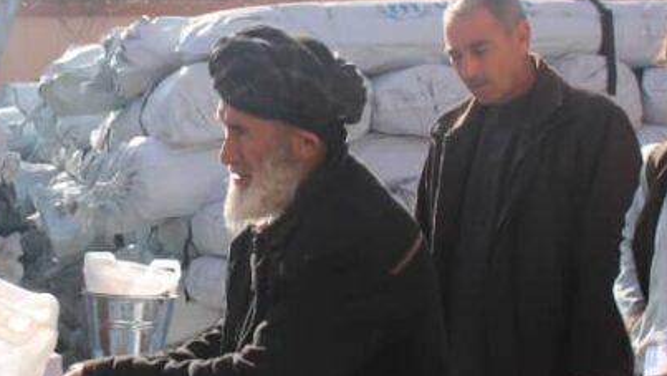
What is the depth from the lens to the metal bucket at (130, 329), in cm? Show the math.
Opposite edges: (84, 300), (176, 300)
True size parallel to the image plane ≈ 25.0 cm
Apparent size = 176 - 84 = 92 px
Focal length ≈ 1820 px
Distance from the camera = focal length * true size / apparent size = 1820 * 25.0 / 92 = 494.6 cm
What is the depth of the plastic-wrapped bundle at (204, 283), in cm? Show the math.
Opposite edges: (209, 256), (209, 310)
True size parallel to the image plane ≈ 20.8 cm
Apparent size = 310 - 256 = 54 px
Distance from the camera = focal length * true size / apparent size = 1820 * 20.8 / 54 = 701.0 cm
